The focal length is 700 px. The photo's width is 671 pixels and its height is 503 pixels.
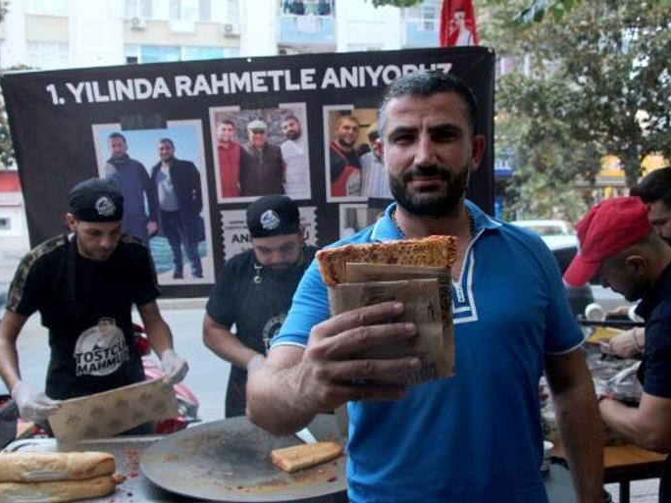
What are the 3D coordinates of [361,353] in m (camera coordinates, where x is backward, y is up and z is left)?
(-1.12, -0.16, -0.04)

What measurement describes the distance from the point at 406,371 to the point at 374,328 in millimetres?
88

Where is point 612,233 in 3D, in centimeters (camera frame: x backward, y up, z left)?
(-230, 6, -92)

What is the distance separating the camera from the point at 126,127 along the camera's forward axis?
369 cm

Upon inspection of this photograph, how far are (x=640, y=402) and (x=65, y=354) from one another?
236cm

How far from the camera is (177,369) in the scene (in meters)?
3.02

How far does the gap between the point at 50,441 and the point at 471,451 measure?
1.80m

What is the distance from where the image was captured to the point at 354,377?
3.72ft

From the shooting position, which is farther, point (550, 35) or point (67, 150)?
point (550, 35)

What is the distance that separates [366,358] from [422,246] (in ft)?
0.79

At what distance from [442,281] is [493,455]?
54cm

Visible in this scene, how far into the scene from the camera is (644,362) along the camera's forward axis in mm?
2189

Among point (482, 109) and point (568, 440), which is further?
point (482, 109)

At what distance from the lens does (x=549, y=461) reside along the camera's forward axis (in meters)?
2.46

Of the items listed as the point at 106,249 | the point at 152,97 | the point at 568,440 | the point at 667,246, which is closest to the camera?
the point at 568,440

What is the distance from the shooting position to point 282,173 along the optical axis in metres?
3.69

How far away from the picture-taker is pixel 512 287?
159 cm

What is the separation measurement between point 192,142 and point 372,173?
37.9 inches

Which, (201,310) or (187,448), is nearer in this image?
(187,448)

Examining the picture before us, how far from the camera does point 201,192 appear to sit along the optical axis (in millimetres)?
3740

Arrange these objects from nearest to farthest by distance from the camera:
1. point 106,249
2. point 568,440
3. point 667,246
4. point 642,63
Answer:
point 568,440, point 667,246, point 106,249, point 642,63

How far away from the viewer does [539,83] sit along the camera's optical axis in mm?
11062

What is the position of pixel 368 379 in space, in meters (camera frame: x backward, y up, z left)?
(-1.15, -0.21, -0.05)
